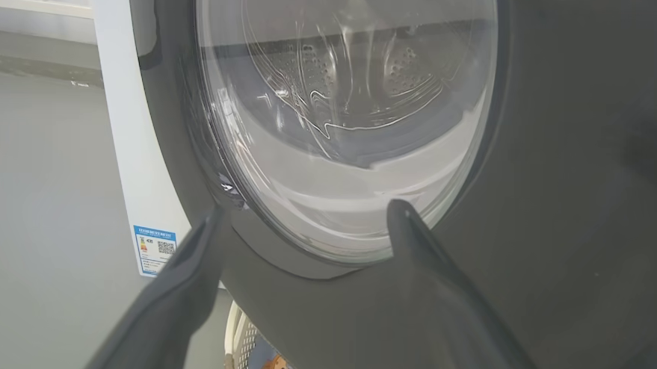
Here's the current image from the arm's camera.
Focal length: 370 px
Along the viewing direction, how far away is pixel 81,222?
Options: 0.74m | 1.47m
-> 0.74m
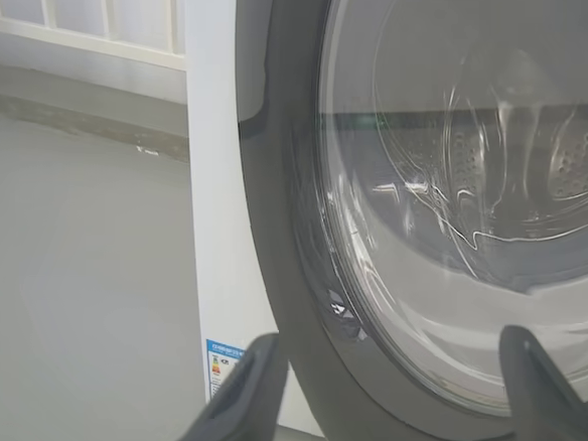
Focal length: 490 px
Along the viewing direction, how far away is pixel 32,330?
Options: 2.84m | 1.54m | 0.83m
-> 0.83m
